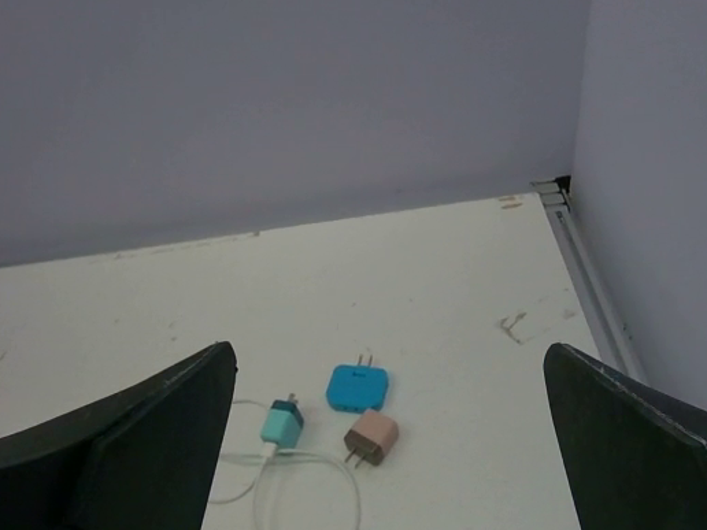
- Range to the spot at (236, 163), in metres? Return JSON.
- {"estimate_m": 0.840}
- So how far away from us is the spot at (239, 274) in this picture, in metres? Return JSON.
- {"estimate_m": 0.807}
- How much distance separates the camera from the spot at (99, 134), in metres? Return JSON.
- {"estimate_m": 0.815}
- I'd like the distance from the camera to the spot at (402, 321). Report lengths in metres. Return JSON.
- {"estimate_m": 0.682}
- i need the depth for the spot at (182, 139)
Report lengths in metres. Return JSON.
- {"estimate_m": 0.815}
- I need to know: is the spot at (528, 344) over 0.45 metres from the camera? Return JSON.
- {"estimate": true}
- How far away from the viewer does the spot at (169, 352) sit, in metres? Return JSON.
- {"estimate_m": 0.725}
